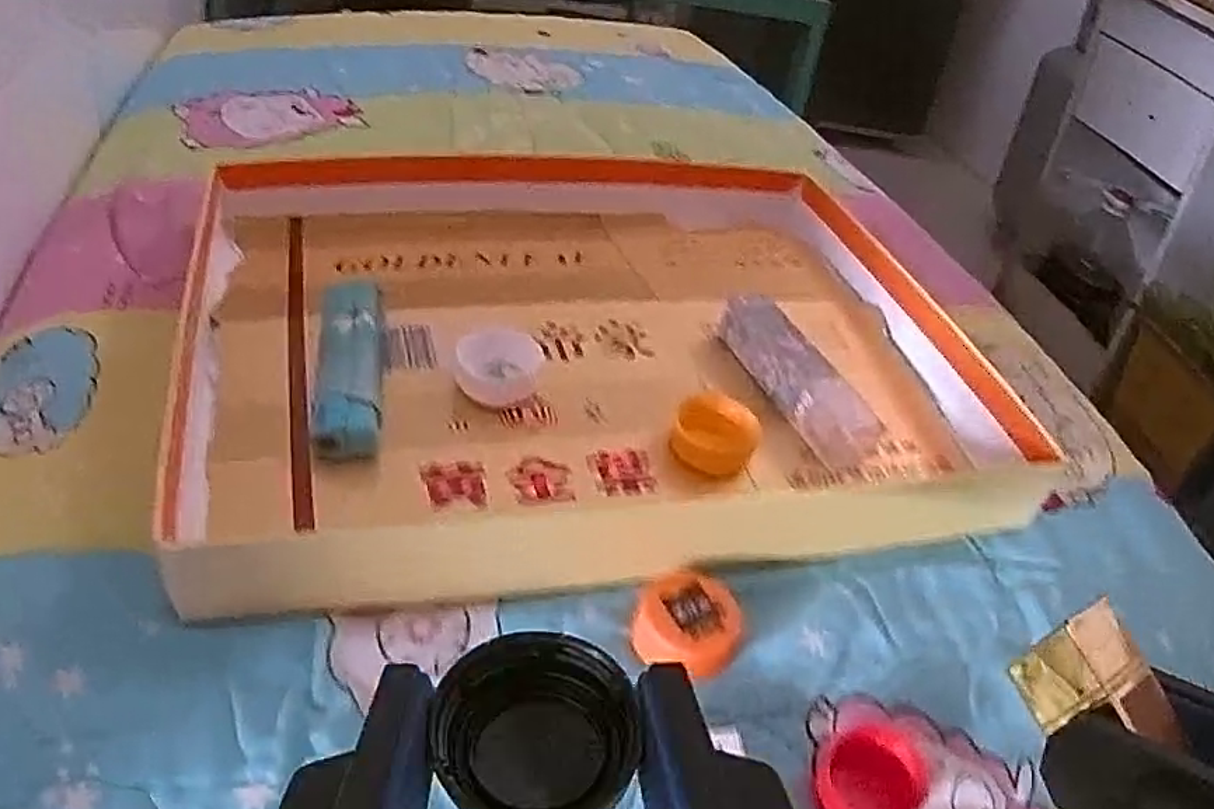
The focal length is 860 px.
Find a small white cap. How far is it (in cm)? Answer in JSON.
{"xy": [501, 365], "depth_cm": 30.0}
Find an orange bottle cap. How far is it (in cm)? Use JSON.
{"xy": [718, 435], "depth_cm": 29.7}
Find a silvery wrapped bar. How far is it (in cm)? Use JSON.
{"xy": [795, 379], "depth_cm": 30.5}
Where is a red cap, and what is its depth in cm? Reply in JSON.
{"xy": [872, 778], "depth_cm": 20.9}
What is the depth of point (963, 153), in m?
2.133
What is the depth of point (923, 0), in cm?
186.4
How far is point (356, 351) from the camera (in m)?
0.289
